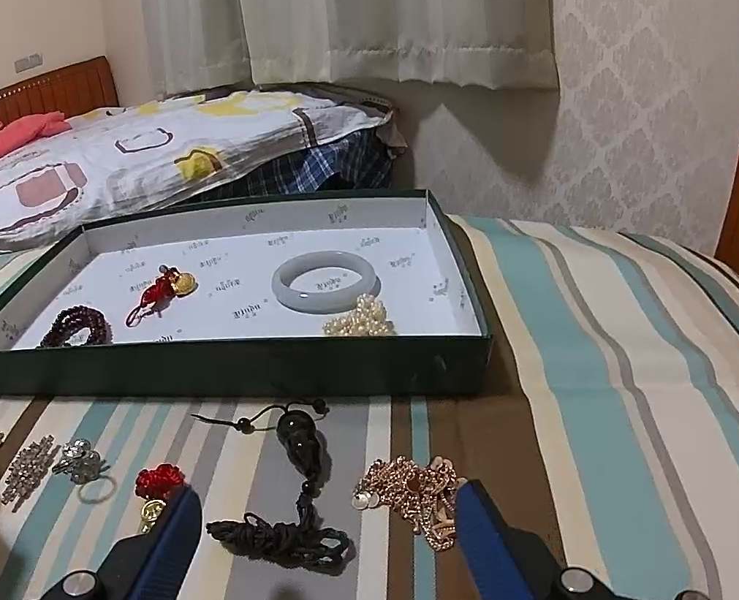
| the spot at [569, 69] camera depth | 650 mm |
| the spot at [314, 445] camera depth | 172 mm |
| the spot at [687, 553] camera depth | 126 mm |
